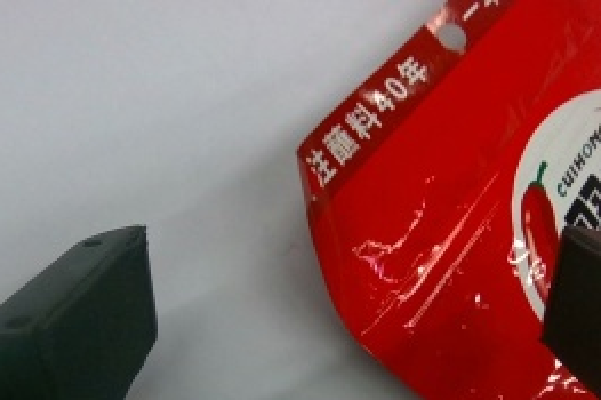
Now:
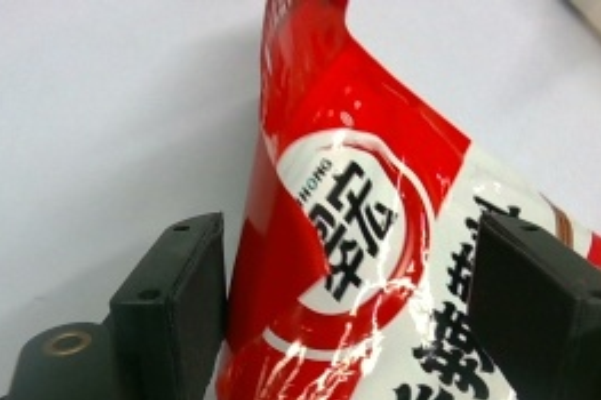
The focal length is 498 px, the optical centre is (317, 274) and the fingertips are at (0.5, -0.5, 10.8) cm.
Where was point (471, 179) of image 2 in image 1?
out of view
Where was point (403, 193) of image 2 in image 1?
out of view
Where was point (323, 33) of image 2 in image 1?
out of view
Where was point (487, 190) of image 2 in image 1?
out of view
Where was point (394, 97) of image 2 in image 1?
out of view
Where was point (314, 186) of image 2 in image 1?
[589, 153]
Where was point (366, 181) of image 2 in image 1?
out of view
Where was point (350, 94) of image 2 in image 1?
out of view
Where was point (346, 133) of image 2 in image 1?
out of view
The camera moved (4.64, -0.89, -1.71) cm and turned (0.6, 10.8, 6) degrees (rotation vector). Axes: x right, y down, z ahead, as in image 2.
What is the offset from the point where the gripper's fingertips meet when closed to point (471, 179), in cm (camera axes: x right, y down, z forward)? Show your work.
In image 1: out of view, so can't triangulate
Estimated depth ~ 19.4 cm
Right of the camera = (x - centre x) * depth / focal length = (471 - 317) * 19.4 / 498 = 6.0 cm
Down from the camera = (y - centre y) * depth / focal length = (179 - 274) * 19.4 / 498 = -3.7 cm
Offset = (right, down, depth) - fingertips = (6.0, -3.7, 19.4) - (0.5, -0.5, 10.8) = (5.5, -3.2, 8.6) cm
Between the fingers? no
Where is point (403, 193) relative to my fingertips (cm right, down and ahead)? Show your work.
In image 1: out of view, so can't triangulate
Estimated depth ~ 18.0 cm
Right of the camera = (x - centre x) * depth / focal length = (403 - 317) * 18.0 / 498 = 3.1 cm
Down from the camera = (y - centre y) * depth / focal length = (193 - 274) * 18.0 / 498 = -2.9 cm
Offset = (right, down, depth) - fingertips = (3.1, -2.9, 18.0) - (0.5, -0.5, 10.8) = (2.6, -2.4, 7.2) cm
Between the fingers? no
